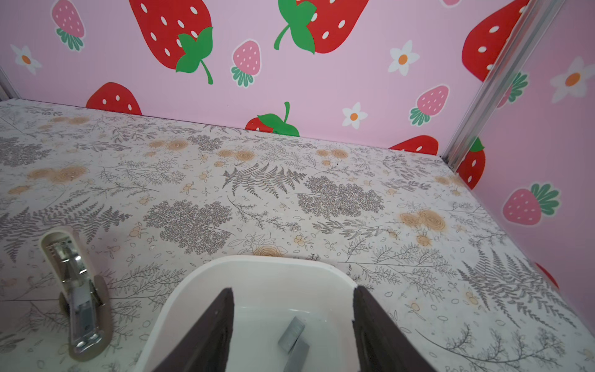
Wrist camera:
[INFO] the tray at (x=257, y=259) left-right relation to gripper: left
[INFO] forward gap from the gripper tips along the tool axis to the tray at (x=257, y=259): 79 mm
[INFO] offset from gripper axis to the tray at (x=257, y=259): 31 mm left, 59 mm down
